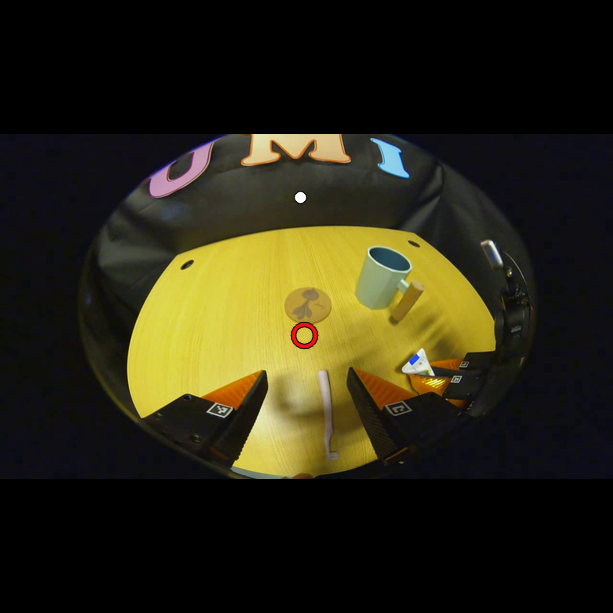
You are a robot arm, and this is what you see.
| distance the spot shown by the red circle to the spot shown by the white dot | 48.3 centimeters |
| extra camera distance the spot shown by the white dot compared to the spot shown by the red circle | 13.9 centimeters |
